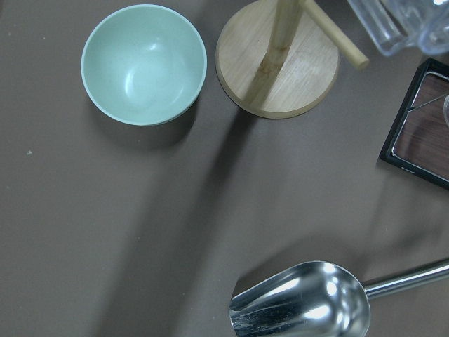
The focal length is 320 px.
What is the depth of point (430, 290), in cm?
36.6
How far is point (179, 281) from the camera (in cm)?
37.5
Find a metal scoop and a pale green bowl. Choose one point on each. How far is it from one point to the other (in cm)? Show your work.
Metal scoop: at (302, 305), depth ≈ 35.3 cm
Pale green bowl: at (144, 63), depth ≈ 39.3 cm
Difference across the image ≈ 33.1 cm
Depth difference = 39.3 - 35.3 = 4.0 cm
Total distance = √(difference across the image² + depth difference²) = √(33.1² + 4.0²) = 33.3 cm
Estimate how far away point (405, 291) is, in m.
0.367
